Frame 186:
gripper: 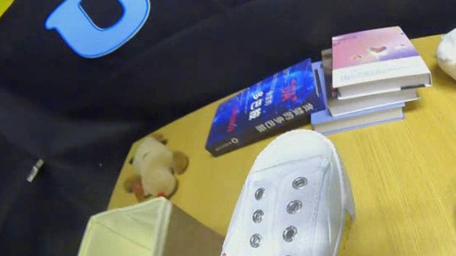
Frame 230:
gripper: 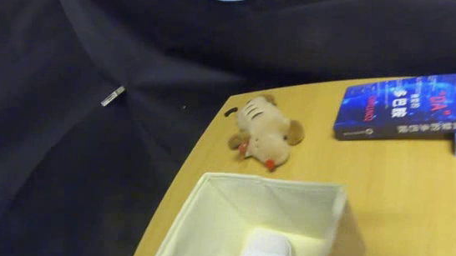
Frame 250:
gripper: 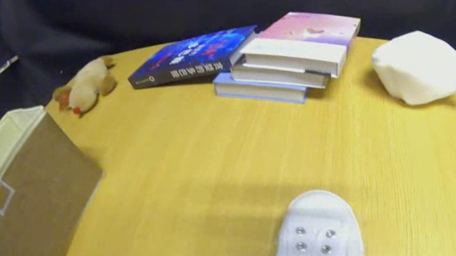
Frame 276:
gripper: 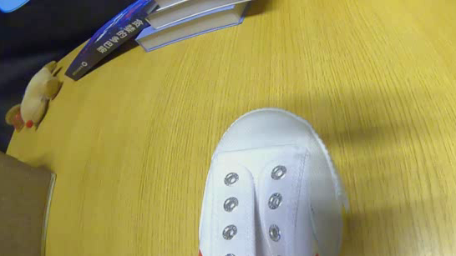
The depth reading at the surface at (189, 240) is 199 mm.
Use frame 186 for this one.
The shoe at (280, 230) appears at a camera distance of 142 mm.
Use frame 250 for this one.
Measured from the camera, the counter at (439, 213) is 233 mm away.
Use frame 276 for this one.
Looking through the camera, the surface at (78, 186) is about 322 mm away.
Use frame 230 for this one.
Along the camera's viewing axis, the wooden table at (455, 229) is 255 mm out.
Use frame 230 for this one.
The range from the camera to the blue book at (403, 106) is 440 mm.
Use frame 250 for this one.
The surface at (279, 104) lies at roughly 453 mm from the camera.
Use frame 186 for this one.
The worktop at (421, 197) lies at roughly 278 mm from the camera.
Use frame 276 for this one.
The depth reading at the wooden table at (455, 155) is 144 mm.
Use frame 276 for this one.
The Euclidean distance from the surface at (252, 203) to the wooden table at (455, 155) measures 148 mm.
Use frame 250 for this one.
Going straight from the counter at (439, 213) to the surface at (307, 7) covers 681 mm.
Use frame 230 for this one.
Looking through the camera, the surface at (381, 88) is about 534 mm away.
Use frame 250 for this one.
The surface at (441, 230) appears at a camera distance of 216 mm.
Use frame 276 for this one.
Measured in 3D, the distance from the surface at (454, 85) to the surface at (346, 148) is 121 mm.
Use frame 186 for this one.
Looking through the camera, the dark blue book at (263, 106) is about 541 mm away.
